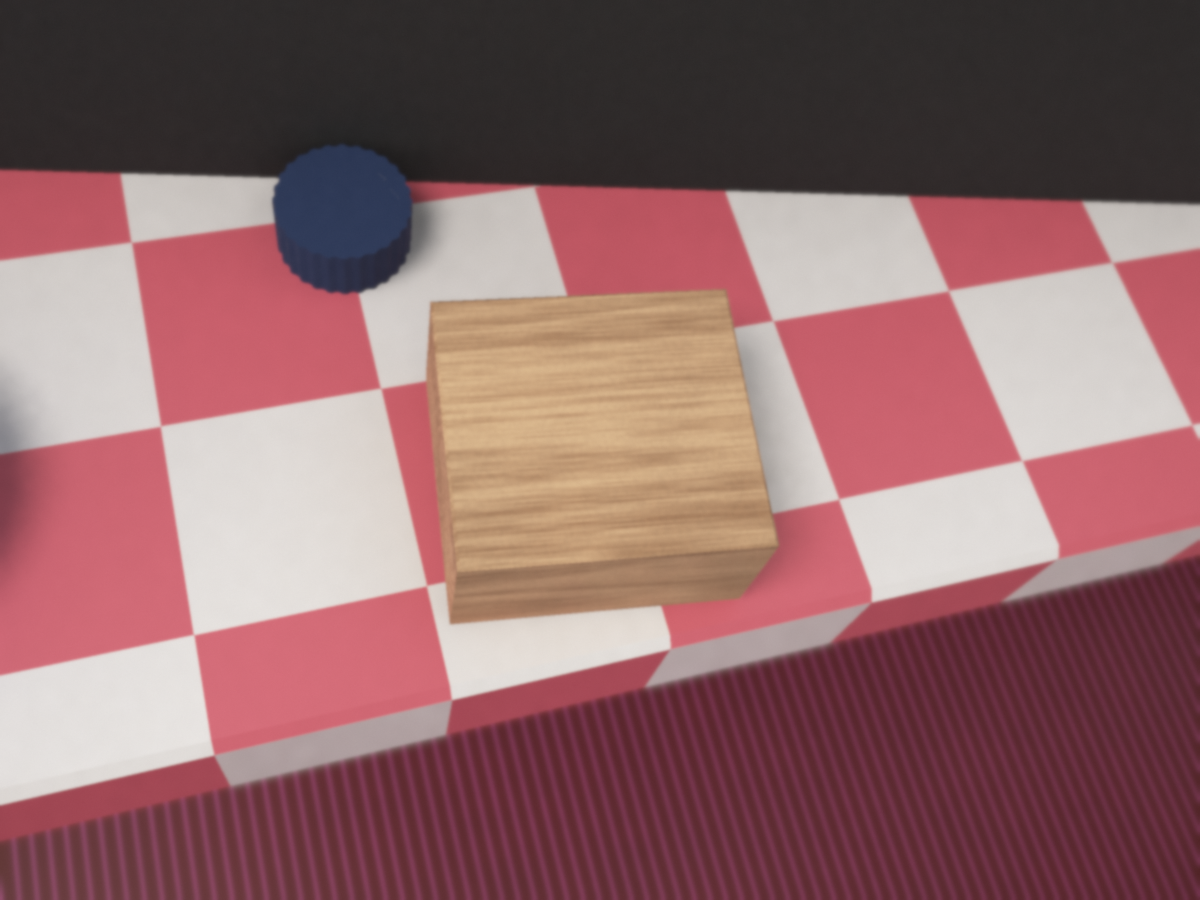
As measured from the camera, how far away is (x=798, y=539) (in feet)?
0.785

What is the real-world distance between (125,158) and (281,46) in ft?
0.146

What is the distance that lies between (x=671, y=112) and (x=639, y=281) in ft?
0.107

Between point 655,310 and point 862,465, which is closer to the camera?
point 655,310

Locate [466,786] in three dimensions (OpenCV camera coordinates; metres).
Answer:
(-0.104, 0.263, 1.030)

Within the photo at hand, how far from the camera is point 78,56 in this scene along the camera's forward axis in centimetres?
22.2

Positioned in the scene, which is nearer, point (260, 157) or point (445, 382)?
point (445, 382)

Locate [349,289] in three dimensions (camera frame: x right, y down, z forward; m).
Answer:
(-0.047, -0.030, 0.246)

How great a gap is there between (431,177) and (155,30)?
2.36 inches

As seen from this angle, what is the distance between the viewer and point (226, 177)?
0.254 metres

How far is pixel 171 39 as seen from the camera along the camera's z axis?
220 mm

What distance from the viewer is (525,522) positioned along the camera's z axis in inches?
8.01

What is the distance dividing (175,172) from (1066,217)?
0.183m

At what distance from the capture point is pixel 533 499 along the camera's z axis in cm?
20.5

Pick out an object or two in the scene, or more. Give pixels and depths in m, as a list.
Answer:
- cap (343, 219): 0.240 m

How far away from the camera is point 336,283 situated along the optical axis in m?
0.244

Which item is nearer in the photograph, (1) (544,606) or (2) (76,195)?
(1) (544,606)

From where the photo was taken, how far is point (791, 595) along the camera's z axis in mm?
234
